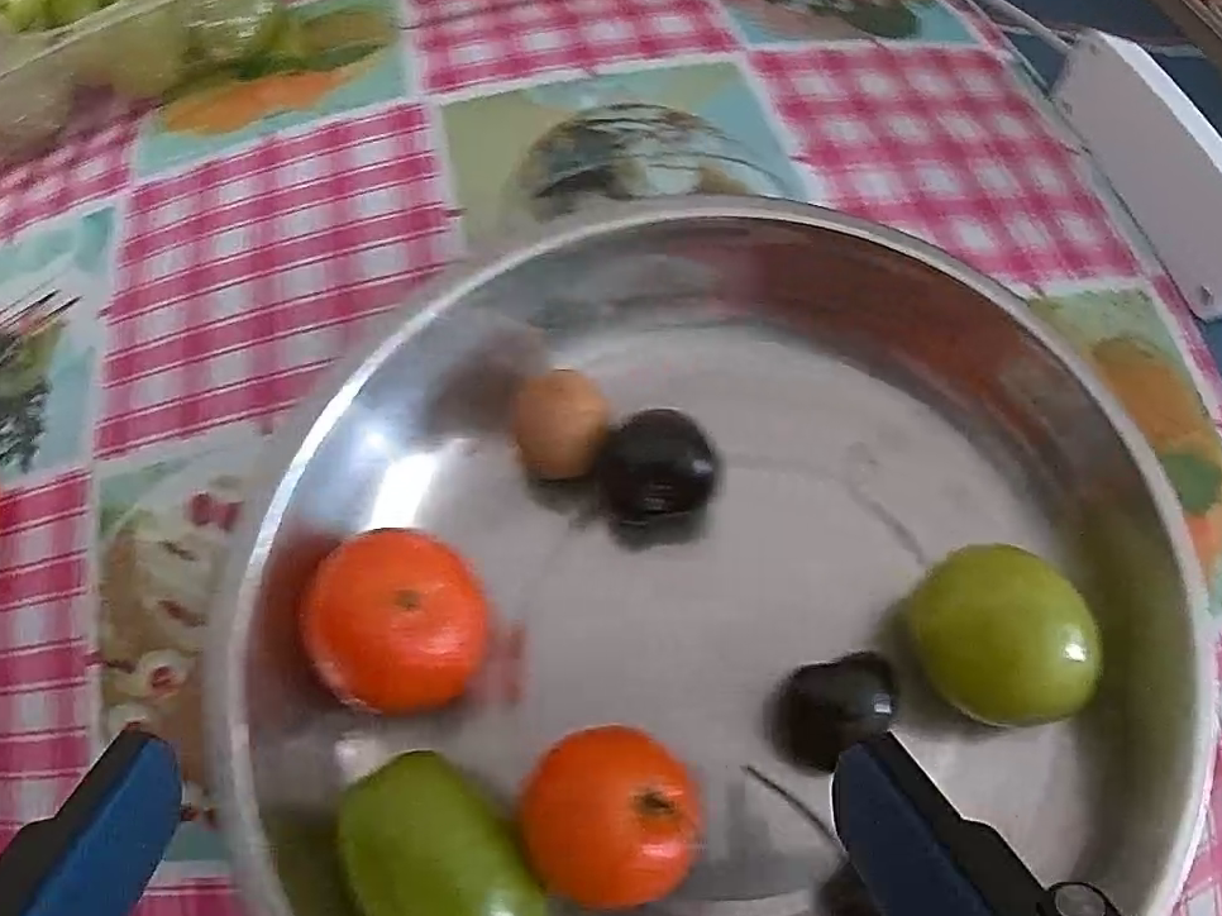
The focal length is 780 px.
Question: What's the z-distance of the brown fruit @ (557,409) from the camera? Use centimeters.
Answer: 18.1 cm

Question: Find the true width of the brown fruit @ (557,409). Use centimeters.
Answer: 2.3 cm

